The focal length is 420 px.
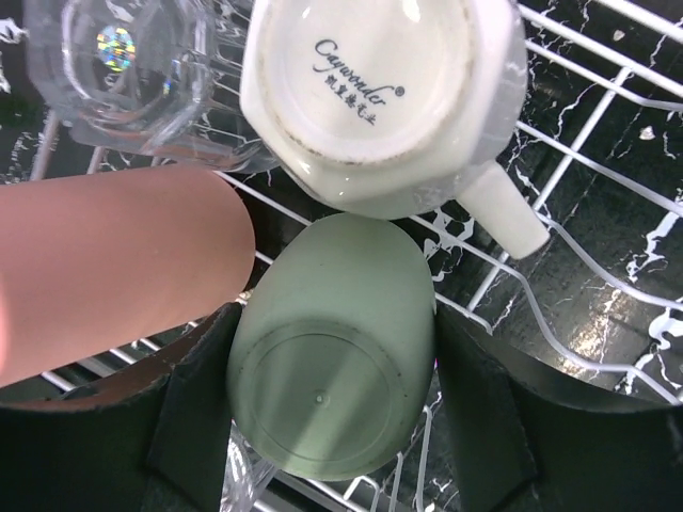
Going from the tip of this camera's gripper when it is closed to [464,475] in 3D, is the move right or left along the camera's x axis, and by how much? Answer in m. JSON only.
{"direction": "right", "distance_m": 0.033}

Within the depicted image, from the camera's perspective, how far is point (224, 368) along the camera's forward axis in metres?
0.113

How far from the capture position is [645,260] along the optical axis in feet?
0.697

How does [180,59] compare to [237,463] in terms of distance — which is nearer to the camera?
[180,59]

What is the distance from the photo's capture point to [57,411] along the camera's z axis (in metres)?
0.050

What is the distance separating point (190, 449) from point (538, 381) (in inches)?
2.88

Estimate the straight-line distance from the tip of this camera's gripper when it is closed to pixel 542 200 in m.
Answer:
0.114

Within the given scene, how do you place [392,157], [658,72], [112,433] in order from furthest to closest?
[658,72], [392,157], [112,433]

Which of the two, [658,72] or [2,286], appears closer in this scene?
[2,286]

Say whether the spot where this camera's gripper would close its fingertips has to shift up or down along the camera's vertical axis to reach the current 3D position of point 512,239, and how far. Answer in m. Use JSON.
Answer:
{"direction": "up", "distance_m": 0.026}

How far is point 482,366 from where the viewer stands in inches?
3.60

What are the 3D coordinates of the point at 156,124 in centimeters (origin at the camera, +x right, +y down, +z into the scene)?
(-6.0, -4.4, 13.2)

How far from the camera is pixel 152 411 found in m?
0.072

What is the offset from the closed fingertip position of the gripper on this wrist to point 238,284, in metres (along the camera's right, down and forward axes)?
(-0.056, -0.007, 0.075)

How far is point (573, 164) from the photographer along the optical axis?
0.210 m

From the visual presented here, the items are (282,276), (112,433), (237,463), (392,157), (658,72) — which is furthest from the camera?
(658,72)

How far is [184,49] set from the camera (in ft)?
0.412

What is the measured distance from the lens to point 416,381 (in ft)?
0.361

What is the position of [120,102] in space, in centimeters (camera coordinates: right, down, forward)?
(-7.2, -5.1, 13.3)

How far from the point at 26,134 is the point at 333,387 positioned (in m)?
0.281

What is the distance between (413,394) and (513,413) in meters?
0.037

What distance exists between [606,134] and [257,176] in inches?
7.25

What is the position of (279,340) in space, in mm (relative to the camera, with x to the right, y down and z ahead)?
(-17, 20, 107)

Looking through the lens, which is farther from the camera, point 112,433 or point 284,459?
point 284,459

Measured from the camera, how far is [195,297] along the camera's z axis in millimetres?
189

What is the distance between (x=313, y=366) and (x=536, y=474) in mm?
57
